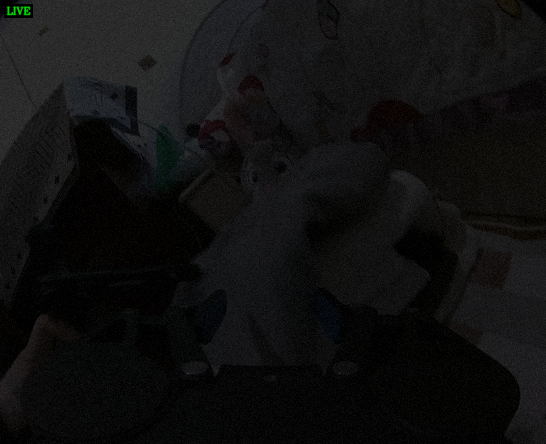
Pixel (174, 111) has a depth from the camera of 38.0 inches.
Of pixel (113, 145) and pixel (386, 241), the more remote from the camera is pixel (113, 145).
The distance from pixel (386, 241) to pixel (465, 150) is 9.4 inches.
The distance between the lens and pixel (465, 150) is 11.1 inches.
